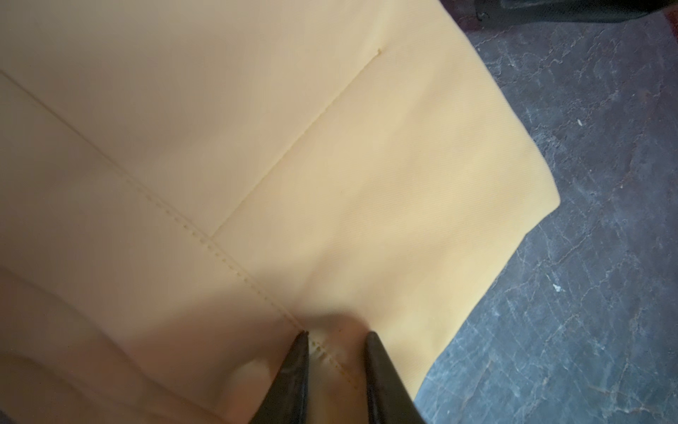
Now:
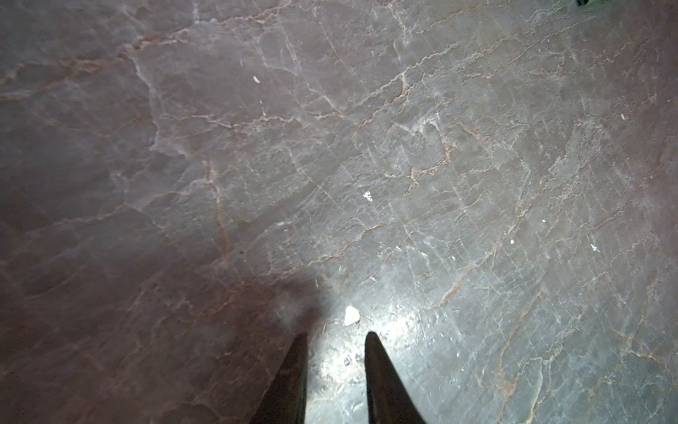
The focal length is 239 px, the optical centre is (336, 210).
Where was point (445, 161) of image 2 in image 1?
hidden
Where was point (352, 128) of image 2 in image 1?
hidden
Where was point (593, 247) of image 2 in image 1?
[556, 287]
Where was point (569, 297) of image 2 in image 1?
[529, 359]
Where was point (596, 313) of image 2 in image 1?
[566, 371]
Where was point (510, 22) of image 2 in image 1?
hidden
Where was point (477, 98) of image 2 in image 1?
hidden
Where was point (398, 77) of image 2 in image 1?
hidden
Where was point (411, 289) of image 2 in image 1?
hidden
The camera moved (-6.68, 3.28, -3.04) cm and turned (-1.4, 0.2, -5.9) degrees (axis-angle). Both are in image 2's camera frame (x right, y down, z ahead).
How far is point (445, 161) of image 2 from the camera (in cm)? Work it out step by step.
Same point in image 1: hidden, so can't triangulate
Estimated depth ≈ 15.5 cm
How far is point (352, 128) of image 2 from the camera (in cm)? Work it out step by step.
Same point in image 1: hidden, so can't triangulate
Estimated depth ≈ 13.5 cm
